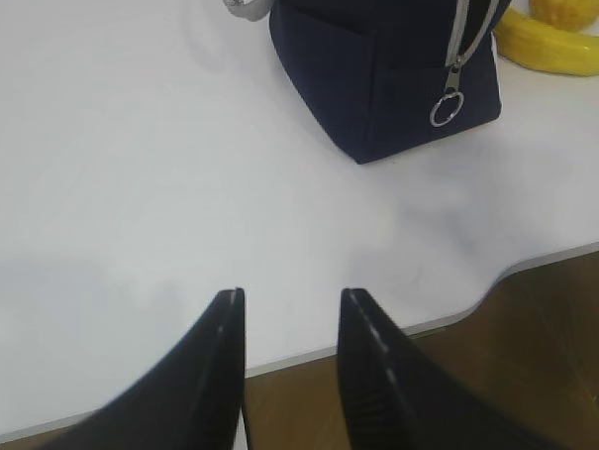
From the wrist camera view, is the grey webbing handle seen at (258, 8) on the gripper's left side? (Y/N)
Y

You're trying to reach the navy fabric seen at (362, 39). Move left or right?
Pretty sure it's right.

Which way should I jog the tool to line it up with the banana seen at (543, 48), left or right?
My answer: right.

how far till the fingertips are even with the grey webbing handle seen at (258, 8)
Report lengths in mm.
307 mm in the pointing direction.

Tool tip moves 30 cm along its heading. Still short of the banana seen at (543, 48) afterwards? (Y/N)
Y

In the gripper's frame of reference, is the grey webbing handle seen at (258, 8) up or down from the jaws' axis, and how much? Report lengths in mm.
It's 72 mm up in the gripper's frame.

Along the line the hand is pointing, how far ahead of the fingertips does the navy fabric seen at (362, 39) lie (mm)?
Approximately 257 mm.

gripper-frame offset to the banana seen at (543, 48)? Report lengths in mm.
You'd move 233 mm right, 38 mm up and 368 mm forward.

